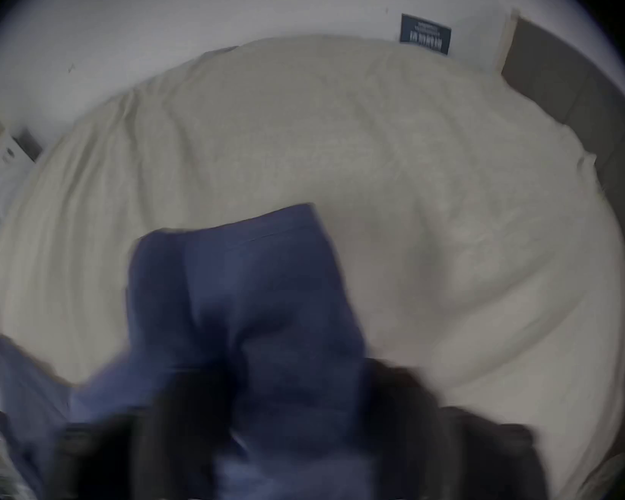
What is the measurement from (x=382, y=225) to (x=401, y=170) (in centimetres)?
5.0

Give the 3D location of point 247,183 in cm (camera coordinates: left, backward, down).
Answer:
(4.3, -13.7, -4.6)

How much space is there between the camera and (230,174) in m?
0.142

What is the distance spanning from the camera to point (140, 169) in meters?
0.154

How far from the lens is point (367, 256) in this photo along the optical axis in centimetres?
11.6

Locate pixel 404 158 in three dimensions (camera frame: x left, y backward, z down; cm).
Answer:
(-6.9, -14.3, -6.9)

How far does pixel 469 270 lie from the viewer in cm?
11.1

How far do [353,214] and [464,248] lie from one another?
7.5 cm

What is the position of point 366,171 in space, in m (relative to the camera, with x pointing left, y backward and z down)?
(-0.037, -0.138, -0.054)

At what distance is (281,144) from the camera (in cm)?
15.1

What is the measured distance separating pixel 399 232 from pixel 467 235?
0.164 feet

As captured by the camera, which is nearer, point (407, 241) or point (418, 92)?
point (407, 241)

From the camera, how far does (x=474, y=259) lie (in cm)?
11.3

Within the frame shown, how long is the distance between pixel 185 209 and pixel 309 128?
114 millimetres

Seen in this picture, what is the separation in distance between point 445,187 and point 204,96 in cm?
27.4

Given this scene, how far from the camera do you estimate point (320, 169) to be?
0.459 feet

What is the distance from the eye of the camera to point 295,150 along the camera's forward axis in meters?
0.148

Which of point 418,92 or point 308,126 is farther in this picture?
point 418,92

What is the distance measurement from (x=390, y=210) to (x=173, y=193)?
0.154 m

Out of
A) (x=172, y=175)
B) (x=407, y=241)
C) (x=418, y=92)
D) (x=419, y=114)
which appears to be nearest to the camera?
(x=407, y=241)

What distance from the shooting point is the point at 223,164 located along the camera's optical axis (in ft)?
0.480

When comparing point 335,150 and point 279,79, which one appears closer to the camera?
point 335,150

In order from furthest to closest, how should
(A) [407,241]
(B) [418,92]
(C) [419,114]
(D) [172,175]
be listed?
(B) [418,92] → (C) [419,114] → (D) [172,175] → (A) [407,241]
